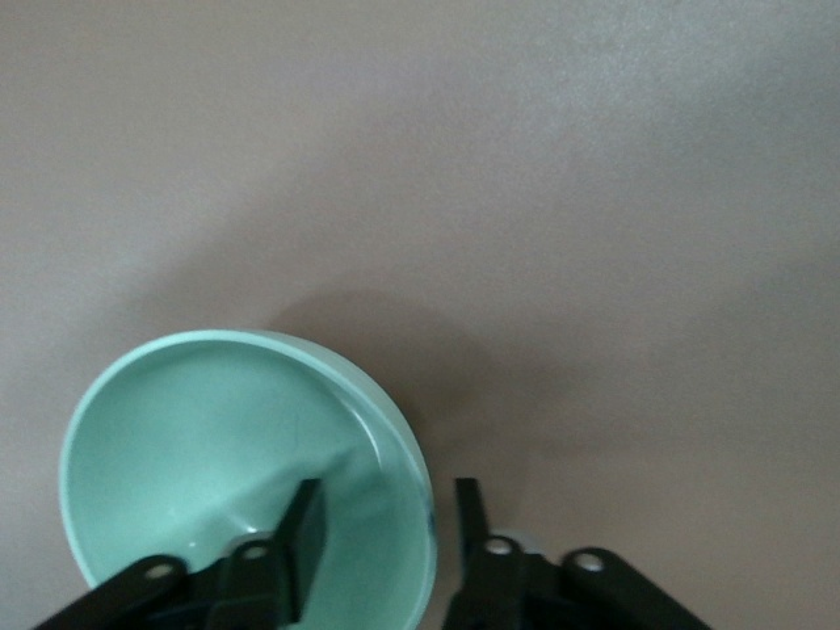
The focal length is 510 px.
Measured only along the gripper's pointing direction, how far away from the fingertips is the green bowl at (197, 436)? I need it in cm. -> 2.1
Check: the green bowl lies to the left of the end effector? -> yes
